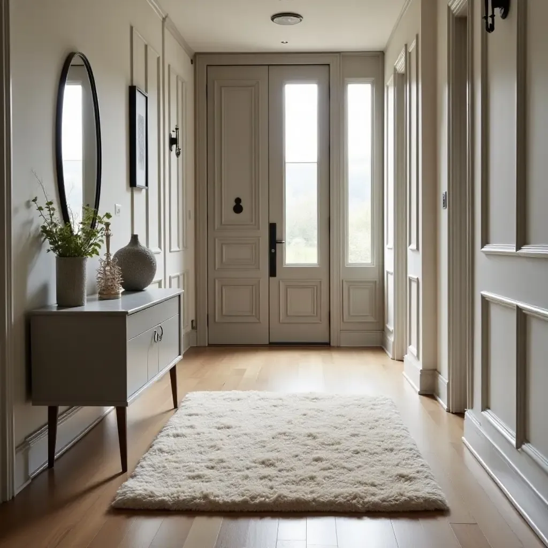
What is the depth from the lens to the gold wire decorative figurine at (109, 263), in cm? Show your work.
Opposite edges: (105, 222), (112, 299)
Real size across the view ≈ 37.7 cm
Apparent size = √((112 − 105)² + (299 − 222)²) = 77 px
Focal length ≈ 630 px
Distance = focal length × real size ÷ apparent size = 630 × 37.7 ÷ 77 = 308.5 cm
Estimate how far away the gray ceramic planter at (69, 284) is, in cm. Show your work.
Opposite edges: (71, 257), (71, 307)
Real size across the view ≈ 21.7 cm
Apparent size = 307 − 257 = 50 px
Distance = focal length × real size ÷ apparent size = 630 × 21.7 ÷ 50 = 273.4 cm
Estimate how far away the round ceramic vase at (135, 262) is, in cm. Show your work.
Opposite edges: (135, 234), (135, 291)
Real size across the view ≈ 30.7 cm
Apparent size = 291 − 234 = 57 px
Distance = focal length × real size ÷ apparent size = 630 × 30.7 ÷ 57 = 339.3 cm
